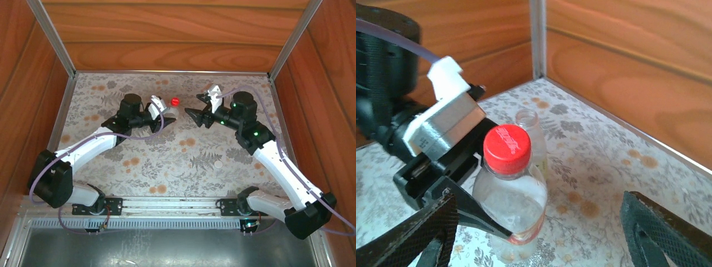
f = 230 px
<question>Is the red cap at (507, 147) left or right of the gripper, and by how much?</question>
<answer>19 mm left</answer>
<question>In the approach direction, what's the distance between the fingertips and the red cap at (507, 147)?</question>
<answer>45 mm</answer>
